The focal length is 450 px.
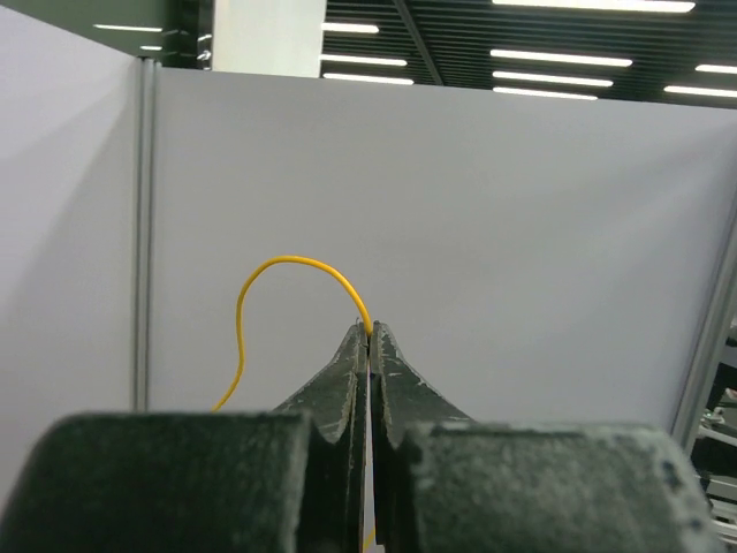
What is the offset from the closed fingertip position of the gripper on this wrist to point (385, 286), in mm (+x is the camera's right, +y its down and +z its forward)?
(19, -4, 663)

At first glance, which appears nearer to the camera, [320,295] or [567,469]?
[567,469]

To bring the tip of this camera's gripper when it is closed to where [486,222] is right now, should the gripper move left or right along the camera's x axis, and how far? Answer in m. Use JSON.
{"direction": "right", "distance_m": 0.187}

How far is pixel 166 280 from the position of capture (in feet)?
3.022

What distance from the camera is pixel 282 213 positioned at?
32.85 inches

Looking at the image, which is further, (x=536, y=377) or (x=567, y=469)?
(x=536, y=377)

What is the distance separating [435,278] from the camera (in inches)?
31.00

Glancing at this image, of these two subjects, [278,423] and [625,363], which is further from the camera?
[625,363]

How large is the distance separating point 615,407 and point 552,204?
0.356 m

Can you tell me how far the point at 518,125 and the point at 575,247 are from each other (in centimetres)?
21.6

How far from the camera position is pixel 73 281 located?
789 millimetres

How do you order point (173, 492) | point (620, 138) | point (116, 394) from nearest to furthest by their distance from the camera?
1. point (173, 492)
2. point (620, 138)
3. point (116, 394)

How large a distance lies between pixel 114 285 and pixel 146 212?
15.6 cm

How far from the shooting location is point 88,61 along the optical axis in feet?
2.436

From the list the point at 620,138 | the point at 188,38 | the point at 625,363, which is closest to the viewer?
the point at 620,138

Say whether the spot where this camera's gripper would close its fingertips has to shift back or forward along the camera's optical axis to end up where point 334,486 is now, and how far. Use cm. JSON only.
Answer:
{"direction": "back", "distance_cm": 9.7}

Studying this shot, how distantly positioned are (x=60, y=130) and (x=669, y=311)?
1.016 m

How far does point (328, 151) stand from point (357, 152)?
0.172ft

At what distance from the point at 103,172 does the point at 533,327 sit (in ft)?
2.662

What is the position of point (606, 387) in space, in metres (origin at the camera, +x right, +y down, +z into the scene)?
(0.386, 0.184, 0.750)

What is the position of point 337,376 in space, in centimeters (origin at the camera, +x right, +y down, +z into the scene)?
(-0.8, 2.2, 10.0)

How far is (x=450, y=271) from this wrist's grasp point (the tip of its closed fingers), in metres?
0.645

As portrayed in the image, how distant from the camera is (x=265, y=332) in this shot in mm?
878

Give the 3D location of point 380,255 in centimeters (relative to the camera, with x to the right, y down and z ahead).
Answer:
(0.9, -4.0, 80.4)

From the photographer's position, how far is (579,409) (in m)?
0.766

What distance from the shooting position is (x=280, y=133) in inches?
31.82

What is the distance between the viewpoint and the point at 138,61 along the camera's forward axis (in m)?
0.848
